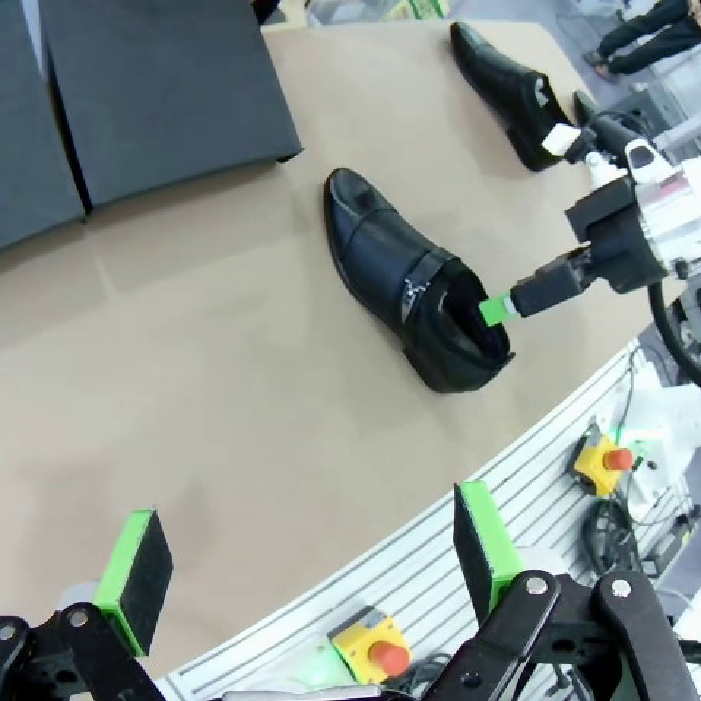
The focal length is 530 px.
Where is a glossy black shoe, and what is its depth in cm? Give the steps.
Position in the image: (411, 284)
Edge pixels: (327, 180), (491, 378)
Size in the image = sqrt((491 - 327)**2 + (378 - 180)**2) = 257 px
Physical size ~ 26.6 cm
Distance = focal length * physical size / size in the image = 530 * 26.6 / 257 = 54.9 cm
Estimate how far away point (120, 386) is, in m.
0.457
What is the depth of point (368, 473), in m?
0.524
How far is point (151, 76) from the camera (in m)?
0.431
